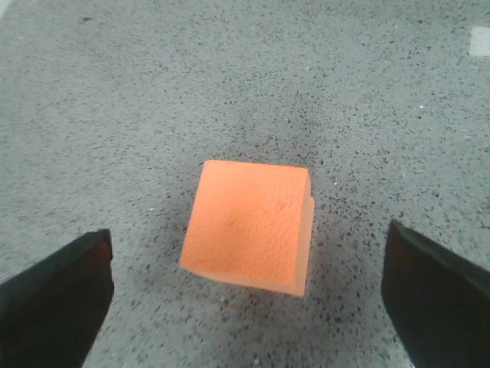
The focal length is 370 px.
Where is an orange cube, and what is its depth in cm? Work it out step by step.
Location: (249, 235)
Edge pixels: (241, 284), (256, 164)
Size in pixels = √((256 - 241)² + (284 - 164)²) = 121 px
Real size ≈ 6.4 cm
Depth = focal length · real size / size in pixels = 370 · 6.4 / 121 = 19.6 cm
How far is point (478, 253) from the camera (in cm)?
21.8
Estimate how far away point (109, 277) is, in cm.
9.1
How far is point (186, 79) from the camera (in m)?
0.316
